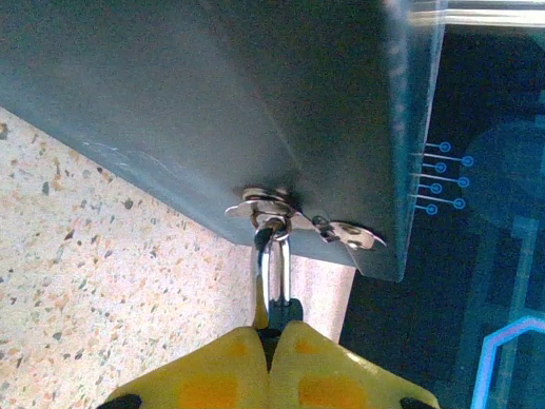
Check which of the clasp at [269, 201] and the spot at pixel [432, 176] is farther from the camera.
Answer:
the spot at pixel [432, 176]
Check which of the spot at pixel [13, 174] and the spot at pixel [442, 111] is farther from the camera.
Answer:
the spot at pixel [442, 111]
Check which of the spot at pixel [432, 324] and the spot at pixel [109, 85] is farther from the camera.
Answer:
the spot at pixel [432, 324]
